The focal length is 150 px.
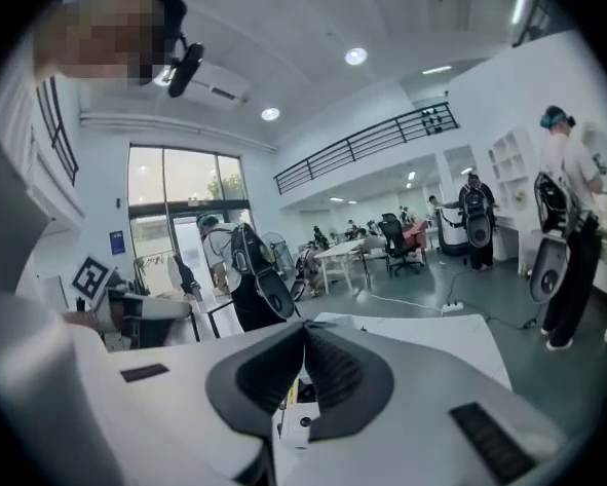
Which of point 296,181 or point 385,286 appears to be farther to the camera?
point 296,181

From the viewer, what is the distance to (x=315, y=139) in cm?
499.6

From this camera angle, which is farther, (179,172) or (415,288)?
(179,172)

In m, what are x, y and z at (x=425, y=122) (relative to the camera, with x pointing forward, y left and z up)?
(2.983, -3.415, 3.371)

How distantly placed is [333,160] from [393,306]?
4728 millimetres

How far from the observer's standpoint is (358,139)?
4147 millimetres

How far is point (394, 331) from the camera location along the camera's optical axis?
476 mm

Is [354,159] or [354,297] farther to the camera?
[354,159]

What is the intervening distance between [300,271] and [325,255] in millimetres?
780

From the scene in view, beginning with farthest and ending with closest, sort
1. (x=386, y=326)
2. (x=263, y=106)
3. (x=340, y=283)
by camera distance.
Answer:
(x=263, y=106) → (x=340, y=283) → (x=386, y=326)

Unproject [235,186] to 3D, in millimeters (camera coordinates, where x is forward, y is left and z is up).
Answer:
(5241, 2488, 2077)

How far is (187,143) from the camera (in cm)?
366.9

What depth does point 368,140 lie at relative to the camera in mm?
4031

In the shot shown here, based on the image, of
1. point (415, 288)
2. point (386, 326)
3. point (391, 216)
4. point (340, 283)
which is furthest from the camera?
point (340, 283)

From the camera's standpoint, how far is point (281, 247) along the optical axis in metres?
5.413

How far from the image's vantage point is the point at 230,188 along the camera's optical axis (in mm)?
5064

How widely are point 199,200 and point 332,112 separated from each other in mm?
5288

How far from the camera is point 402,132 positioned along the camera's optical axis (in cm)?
338.2

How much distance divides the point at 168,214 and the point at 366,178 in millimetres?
5872

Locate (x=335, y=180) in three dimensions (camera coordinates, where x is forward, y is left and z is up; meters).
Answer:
(4.853, -1.050, 2.073)

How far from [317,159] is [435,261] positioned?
472.4 cm

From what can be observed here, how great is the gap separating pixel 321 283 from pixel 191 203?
13.841 feet

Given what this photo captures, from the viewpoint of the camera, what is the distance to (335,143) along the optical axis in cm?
458.9
